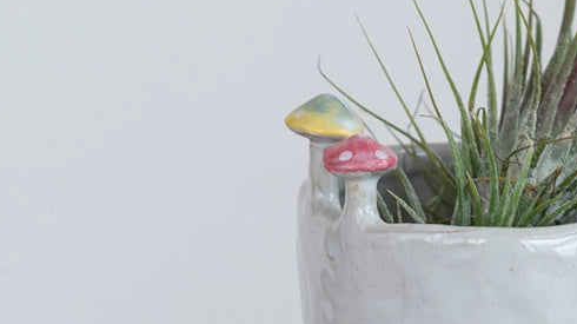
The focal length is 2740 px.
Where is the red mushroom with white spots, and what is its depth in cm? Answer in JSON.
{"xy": [359, 171], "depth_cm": 59.2}
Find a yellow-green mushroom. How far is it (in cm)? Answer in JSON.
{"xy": [318, 137], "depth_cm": 60.4}
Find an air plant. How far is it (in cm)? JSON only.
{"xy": [544, 113], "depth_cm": 62.2}
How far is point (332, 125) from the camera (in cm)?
60.1
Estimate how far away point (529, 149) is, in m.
0.612
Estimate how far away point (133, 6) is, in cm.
86.8
